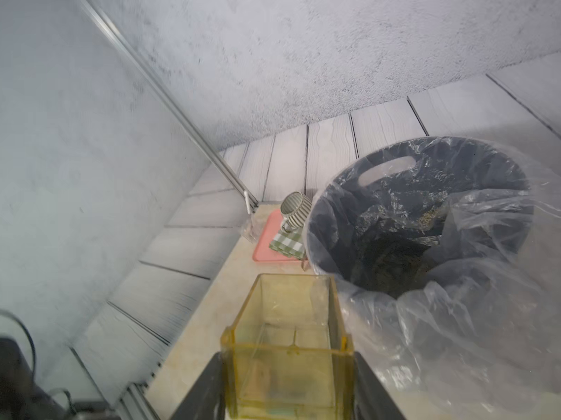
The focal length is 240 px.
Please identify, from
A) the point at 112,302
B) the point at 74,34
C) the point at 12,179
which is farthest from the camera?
the point at 112,302

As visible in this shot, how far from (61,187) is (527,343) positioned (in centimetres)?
86.5

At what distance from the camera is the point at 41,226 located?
589 millimetres

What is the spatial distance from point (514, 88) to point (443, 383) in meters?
0.508

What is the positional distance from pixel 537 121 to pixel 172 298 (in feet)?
3.128

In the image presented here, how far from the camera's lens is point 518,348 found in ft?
0.498

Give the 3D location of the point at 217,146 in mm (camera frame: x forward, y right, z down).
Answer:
(870, -223, -209)

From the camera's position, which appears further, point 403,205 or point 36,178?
point 36,178

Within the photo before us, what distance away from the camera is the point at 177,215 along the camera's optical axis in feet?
2.684

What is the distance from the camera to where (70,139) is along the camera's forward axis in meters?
0.627

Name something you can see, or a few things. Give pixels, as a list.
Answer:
- sharpener tray (285,345)

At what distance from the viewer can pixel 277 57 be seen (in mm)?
536

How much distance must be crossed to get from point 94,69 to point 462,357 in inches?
36.02

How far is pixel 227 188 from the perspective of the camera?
947 millimetres

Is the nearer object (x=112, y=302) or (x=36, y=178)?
(x=36, y=178)

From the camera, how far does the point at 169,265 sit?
797mm

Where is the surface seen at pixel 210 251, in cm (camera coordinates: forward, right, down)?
(89.3, -26.3, 14.9)

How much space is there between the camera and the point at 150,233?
763 mm
